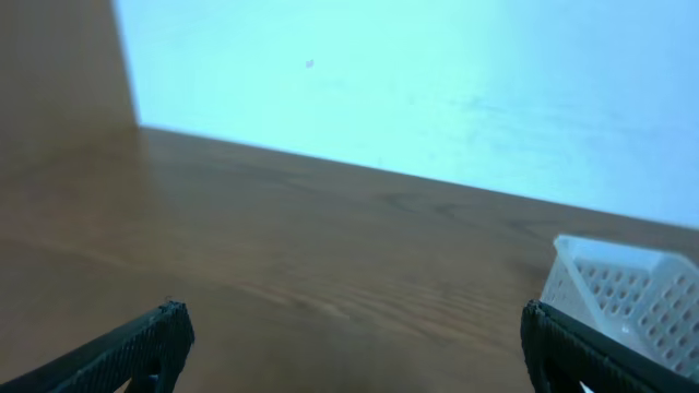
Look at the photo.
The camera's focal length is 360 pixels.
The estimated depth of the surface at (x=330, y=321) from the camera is 34 cm.
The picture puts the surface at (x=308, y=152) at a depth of 65 cm.
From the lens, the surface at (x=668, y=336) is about 34 cm away.
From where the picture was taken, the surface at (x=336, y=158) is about 65 cm away.
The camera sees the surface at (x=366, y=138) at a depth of 62 cm.
